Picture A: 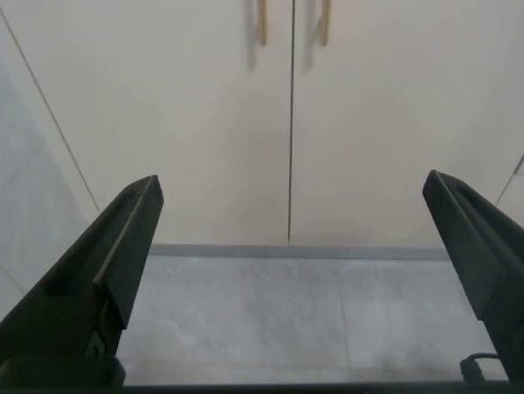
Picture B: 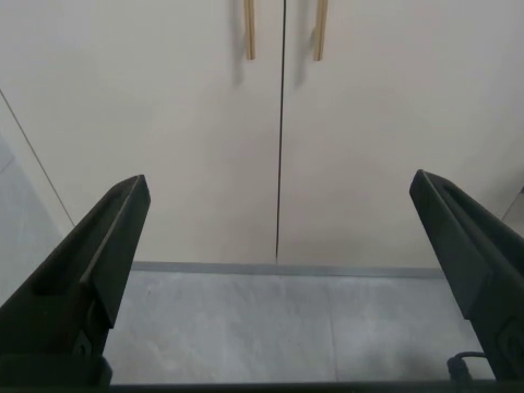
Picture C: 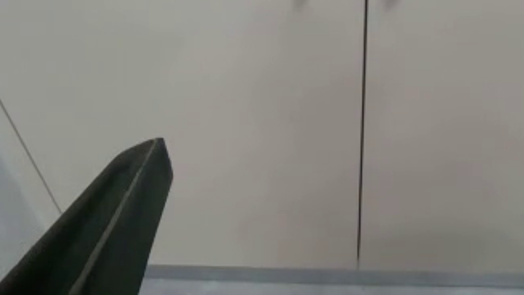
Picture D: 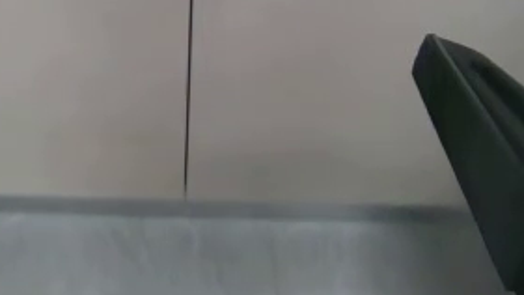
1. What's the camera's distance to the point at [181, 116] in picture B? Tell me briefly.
That's 0.498 m.
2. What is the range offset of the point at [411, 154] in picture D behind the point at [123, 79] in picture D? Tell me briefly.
Approximately 0.122 m.
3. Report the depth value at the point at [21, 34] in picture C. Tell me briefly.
Somewhere near 0.535 m.
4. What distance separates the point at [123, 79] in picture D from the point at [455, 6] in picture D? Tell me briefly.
They're about 0.307 m apart.
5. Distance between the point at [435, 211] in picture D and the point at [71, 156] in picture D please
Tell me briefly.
Looks like 0.500 m.
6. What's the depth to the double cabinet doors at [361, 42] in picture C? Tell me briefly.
I'd say 0.485 m.
